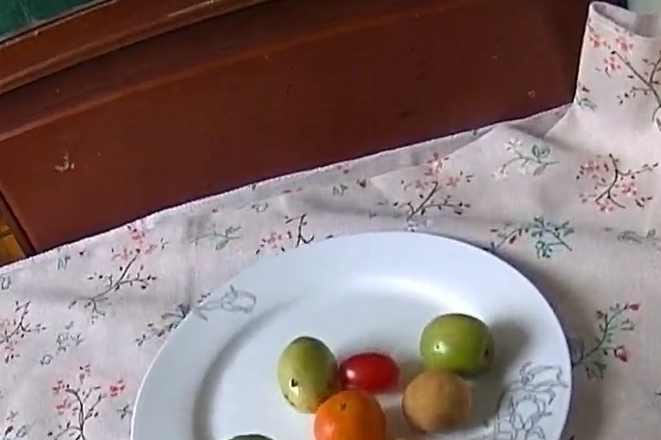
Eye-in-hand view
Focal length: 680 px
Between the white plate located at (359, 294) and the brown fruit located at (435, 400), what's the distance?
The distance is about 4.0 in.
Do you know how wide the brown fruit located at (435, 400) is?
1.1 in wide.
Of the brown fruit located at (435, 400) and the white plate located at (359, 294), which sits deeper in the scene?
The white plate is more distant.
